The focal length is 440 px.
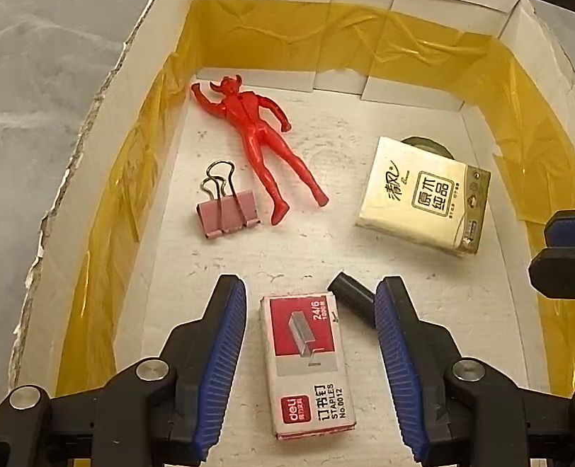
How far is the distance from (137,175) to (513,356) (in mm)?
220

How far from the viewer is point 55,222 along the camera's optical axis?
4.03 inches

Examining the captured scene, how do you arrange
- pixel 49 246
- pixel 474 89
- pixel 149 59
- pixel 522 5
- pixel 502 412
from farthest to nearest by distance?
pixel 474 89
pixel 522 5
pixel 149 59
pixel 49 246
pixel 502 412

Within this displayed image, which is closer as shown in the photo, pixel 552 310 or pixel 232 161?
pixel 552 310

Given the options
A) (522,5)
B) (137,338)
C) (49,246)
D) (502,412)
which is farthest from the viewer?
(522,5)

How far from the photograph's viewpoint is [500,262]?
0.25m

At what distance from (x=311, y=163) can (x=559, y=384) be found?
7.98 inches

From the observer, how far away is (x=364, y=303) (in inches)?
8.67

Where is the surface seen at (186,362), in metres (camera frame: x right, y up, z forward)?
(-0.021, -0.028, 0.087)

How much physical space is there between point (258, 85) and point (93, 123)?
0.631 feet

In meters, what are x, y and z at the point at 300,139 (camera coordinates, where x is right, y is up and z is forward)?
(0.008, 0.062, 0.281)

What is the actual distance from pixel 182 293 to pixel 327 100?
17.3 cm

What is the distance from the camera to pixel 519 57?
9.45 inches

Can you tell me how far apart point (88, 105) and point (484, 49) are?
0.934 feet

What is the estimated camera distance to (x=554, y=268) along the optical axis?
122mm

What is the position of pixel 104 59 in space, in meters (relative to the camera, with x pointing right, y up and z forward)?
(-0.148, 0.133, 0.303)

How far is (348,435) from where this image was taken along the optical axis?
19.3 cm

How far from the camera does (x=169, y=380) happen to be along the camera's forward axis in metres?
0.08

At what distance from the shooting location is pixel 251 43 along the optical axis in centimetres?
26.4

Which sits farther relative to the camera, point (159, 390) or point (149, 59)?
point (149, 59)

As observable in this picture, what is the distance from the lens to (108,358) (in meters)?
0.15

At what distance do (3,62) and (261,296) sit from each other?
0.961ft

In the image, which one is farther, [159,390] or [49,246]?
[49,246]
